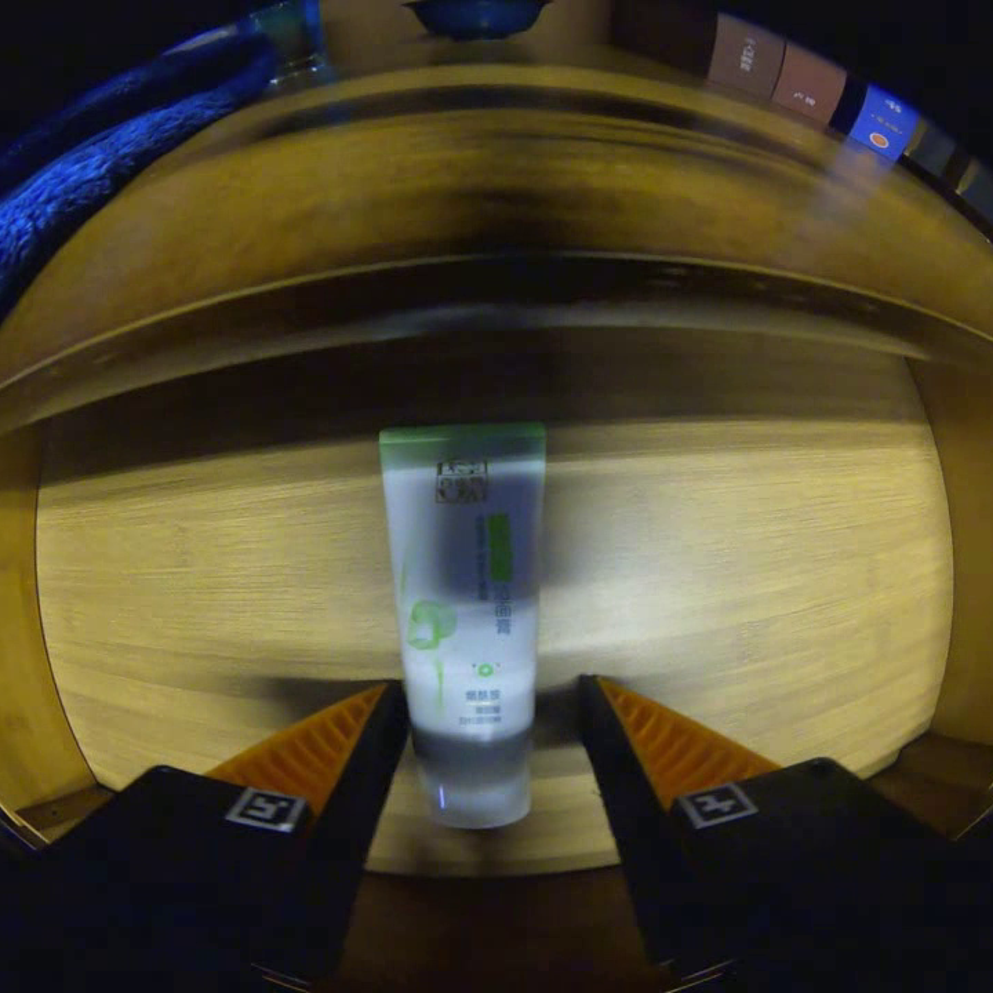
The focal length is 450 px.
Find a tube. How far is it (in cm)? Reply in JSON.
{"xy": [468, 606], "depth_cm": 10.4}
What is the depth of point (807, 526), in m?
0.13
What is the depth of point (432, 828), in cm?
14.0
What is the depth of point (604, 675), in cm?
13.4
